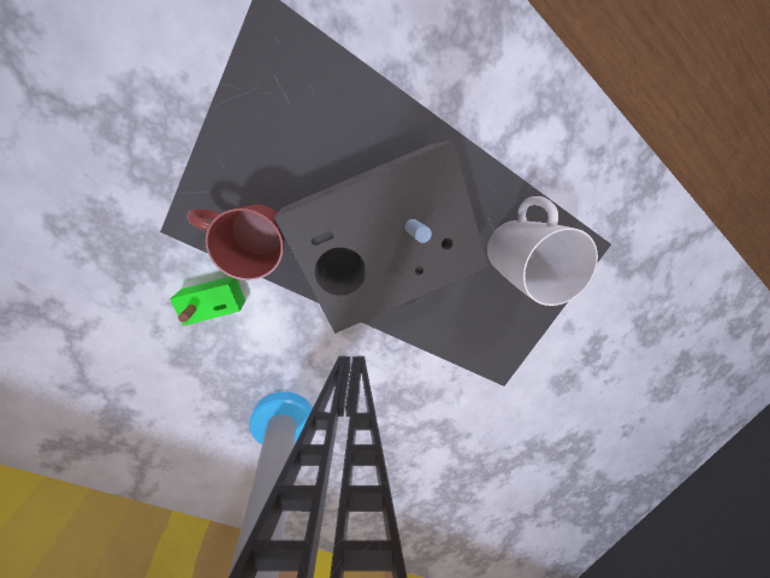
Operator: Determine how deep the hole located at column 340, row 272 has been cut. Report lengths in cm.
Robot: 7.8 cm
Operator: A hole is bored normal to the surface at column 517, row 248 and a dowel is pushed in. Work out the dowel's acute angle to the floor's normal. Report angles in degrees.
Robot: 87°
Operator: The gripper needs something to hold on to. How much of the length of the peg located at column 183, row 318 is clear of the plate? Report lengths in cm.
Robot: 2.5 cm
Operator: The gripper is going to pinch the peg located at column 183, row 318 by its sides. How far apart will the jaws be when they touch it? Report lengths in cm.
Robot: 1.1 cm
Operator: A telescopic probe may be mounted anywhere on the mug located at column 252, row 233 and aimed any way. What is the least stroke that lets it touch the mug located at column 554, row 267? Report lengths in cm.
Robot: 25.4 cm
